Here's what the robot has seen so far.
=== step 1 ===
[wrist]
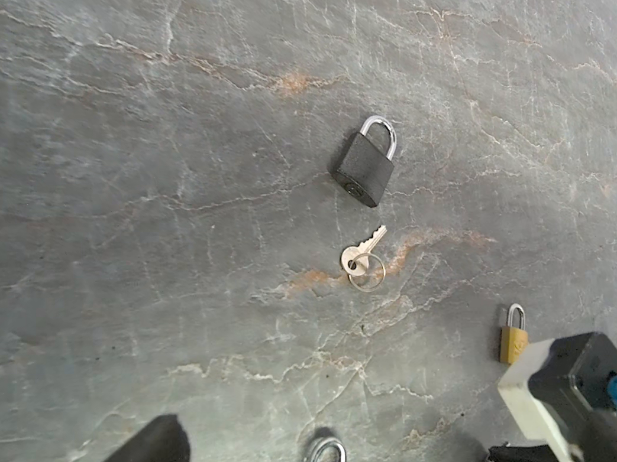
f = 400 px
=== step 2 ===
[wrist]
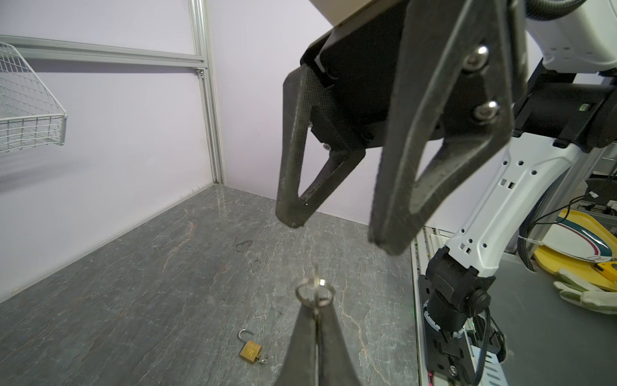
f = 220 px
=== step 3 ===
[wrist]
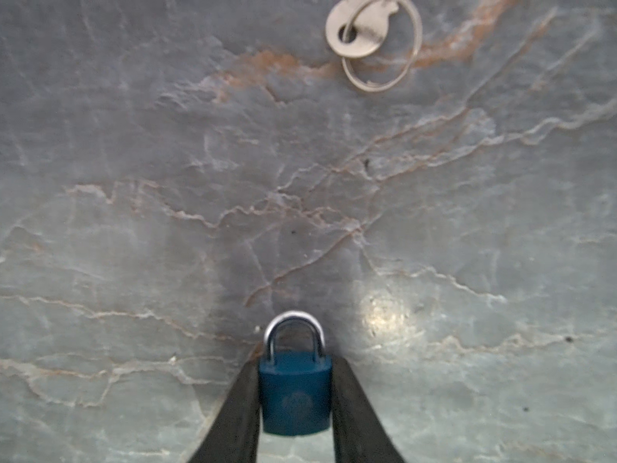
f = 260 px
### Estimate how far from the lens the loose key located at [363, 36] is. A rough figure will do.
0.07 m

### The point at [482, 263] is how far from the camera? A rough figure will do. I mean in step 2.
0.31 m

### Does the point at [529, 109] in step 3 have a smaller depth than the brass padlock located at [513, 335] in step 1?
Yes

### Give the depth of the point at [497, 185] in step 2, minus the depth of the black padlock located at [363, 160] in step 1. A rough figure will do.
0.09 m

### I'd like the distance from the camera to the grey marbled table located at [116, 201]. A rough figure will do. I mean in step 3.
0.08 m

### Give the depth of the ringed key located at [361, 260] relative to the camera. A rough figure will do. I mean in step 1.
0.23 m

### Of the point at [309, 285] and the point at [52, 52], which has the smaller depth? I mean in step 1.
The point at [52, 52]

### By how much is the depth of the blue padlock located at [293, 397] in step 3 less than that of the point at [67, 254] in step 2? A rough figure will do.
0.40 m

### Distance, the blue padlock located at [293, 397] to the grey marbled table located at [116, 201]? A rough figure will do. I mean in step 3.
0.08 m

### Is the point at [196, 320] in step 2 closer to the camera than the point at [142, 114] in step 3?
No

